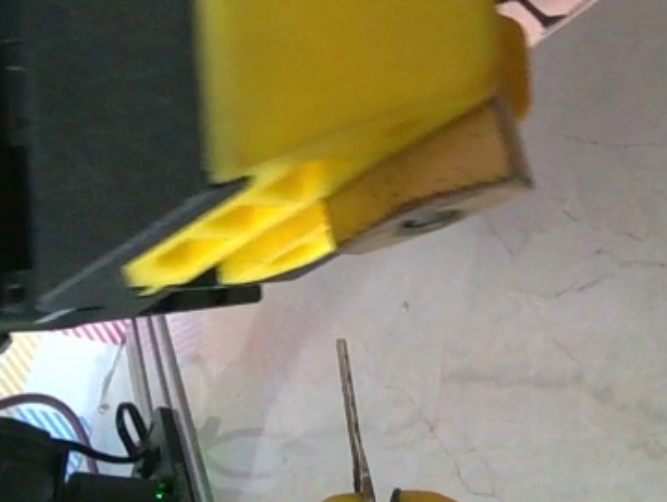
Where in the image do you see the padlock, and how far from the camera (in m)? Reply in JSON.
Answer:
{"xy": [430, 188], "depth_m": 0.098}

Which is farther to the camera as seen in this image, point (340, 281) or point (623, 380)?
point (340, 281)

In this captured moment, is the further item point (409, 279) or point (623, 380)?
point (409, 279)

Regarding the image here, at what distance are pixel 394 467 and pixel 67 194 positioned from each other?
7.80 inches

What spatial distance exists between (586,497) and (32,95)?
0.527ft

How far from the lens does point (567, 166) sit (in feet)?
0.742

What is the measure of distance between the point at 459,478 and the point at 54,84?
18.2 centimetres

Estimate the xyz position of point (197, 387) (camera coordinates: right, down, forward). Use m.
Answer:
(-0.090, 0.092, 0.495)

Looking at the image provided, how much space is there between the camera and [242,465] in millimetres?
393

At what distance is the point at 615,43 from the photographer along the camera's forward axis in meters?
0.222

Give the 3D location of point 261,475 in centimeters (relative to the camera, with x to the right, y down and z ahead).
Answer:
(-3.6, 11.3, 36.8)

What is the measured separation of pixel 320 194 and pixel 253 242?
0.071 feet

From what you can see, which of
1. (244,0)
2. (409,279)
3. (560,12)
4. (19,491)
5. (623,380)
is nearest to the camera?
(244,0)

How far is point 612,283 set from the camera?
198 millimetres

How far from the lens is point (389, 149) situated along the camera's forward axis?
0.321 feet

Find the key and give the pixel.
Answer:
(355, 421)

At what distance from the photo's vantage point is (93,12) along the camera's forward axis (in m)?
0.095

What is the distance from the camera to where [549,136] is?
0.783 ft

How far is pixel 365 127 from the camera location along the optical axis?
8.7cm
